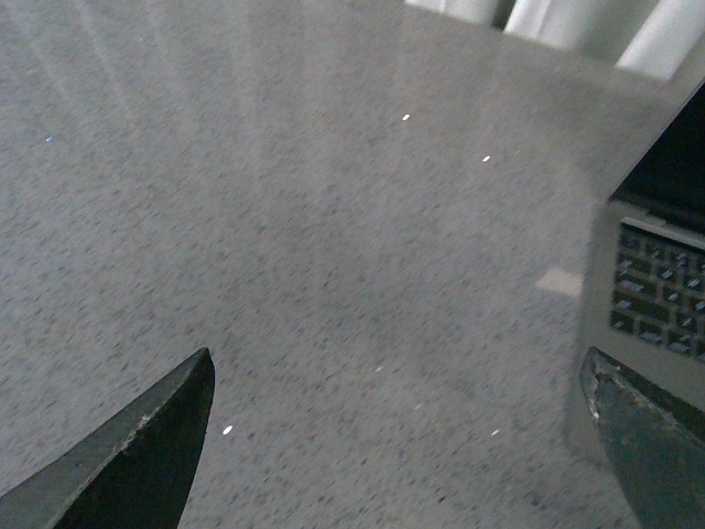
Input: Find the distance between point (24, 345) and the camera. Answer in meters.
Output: 0.274 metres
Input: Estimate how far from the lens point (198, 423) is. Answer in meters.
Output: 0.089 metres
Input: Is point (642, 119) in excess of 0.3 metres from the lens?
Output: Yes
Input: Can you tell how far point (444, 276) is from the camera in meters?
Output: 0.323 metres
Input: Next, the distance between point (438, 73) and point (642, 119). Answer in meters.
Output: 0.212 metres
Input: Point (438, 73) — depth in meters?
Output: 0.469 metres
